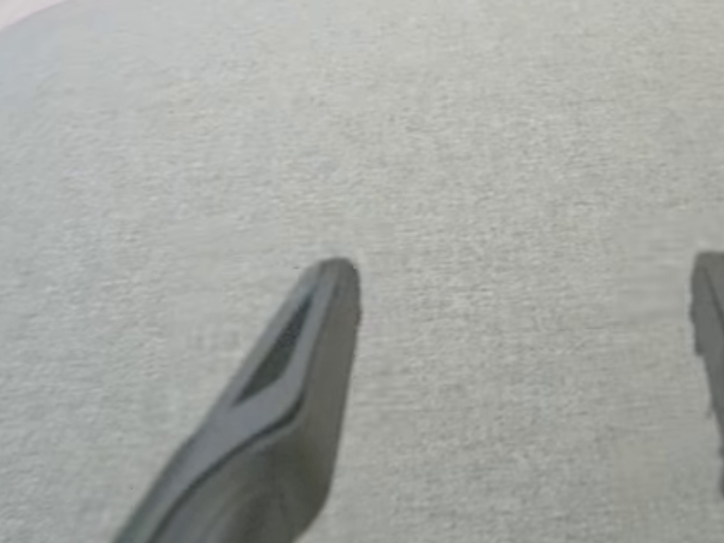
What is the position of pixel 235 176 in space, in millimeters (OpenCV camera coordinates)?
(-45, -35, 318)

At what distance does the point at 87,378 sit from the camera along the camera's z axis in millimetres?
257

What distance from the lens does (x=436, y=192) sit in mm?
293

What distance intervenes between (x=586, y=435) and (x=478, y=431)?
2.8cm

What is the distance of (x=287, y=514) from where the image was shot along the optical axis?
0.275ft

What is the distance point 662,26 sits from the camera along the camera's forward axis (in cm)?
36.8

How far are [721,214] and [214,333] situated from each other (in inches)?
6.47

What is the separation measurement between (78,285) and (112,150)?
3.16 inches

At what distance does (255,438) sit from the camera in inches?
3.14

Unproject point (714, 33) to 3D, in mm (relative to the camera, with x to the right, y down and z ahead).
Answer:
(159, -108, 356)

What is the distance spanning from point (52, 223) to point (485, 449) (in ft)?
0.589

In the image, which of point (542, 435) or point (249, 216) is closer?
point (542, 435)

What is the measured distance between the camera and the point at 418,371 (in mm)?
239

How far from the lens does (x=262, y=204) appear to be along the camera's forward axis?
30.3cm

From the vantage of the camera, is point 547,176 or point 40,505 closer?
point 40,505

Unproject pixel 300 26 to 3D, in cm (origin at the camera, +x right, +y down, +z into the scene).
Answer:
(-3.0, -12.1, 42.0)

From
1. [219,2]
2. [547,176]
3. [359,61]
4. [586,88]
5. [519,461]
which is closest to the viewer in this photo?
[519,461]

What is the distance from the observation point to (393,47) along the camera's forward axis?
38.3 cm

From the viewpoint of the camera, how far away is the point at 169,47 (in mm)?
422

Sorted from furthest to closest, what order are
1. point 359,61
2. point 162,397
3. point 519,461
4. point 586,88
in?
1. point 359,61
2. point 586,88
3. point 162,397
4. point 519,461

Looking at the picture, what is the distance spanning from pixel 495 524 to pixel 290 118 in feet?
0.643

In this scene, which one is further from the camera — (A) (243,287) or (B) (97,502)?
(A) (243,287)

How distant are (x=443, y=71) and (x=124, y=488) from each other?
213mm
